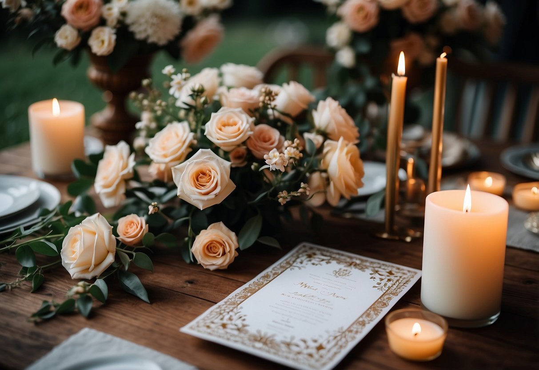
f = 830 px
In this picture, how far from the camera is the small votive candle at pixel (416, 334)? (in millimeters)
around 961 millimeters
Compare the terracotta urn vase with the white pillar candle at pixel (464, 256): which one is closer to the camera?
the white pillar candle
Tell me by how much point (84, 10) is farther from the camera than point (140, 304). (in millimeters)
around 305 millimeters
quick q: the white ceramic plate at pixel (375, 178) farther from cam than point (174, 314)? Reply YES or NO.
YES
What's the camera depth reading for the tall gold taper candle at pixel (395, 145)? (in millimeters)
around 1175 millimeters
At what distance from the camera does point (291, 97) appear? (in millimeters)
around 1205 millimeters
